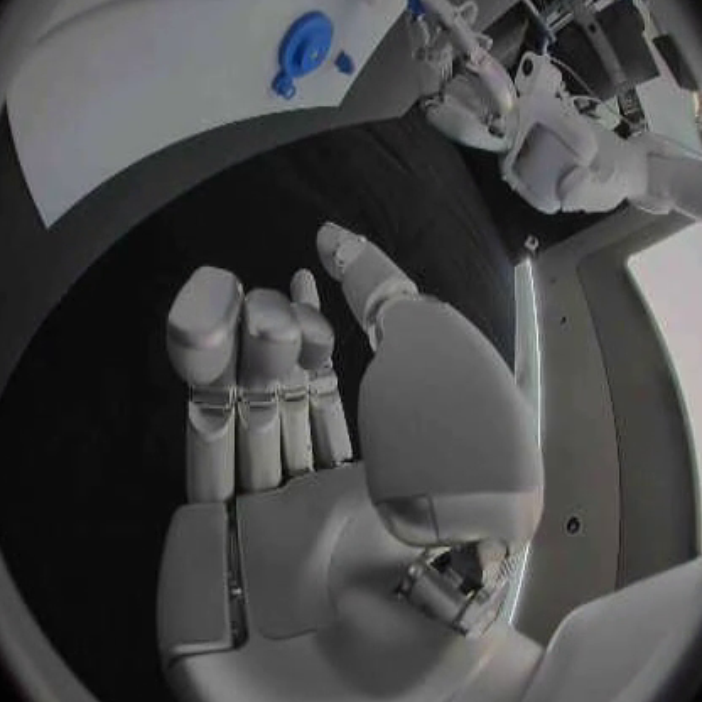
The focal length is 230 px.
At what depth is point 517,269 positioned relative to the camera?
2.276 metres

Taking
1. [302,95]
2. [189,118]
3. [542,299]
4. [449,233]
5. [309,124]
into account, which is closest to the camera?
[189,118]

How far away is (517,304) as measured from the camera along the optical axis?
2.023 m

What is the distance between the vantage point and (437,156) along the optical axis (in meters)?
1.535

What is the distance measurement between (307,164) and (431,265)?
0.759 metres

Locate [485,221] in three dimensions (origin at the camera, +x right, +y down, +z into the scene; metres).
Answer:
(1.350, -1.021, 1.901)

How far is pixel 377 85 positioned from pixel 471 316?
129.3cm

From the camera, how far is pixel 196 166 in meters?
0.176

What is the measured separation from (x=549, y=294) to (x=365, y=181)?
2.191m

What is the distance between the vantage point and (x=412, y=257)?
108.0 cm

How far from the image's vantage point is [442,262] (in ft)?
4.083

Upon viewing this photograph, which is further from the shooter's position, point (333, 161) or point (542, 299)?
point (542, 299)

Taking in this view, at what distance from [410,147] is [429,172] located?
0.197 m

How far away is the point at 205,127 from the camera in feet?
0.469

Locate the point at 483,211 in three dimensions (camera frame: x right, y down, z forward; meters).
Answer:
(1.372, -1.133, 1.936)

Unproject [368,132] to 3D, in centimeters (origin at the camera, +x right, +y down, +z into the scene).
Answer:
(10.2, -99.2, 105.6)

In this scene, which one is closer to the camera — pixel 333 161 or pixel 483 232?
pixel 333 161

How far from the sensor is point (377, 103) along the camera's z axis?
0.376 metres

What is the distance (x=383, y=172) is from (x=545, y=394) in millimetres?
1773

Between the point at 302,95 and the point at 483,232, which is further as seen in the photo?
the point at 483,232

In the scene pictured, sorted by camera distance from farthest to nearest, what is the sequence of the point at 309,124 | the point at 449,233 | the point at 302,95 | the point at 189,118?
the point at 449,233 > the point at 309,124 > the point at 302,95 > the point at 189,118

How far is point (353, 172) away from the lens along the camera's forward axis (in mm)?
924

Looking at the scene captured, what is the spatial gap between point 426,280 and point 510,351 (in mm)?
1225
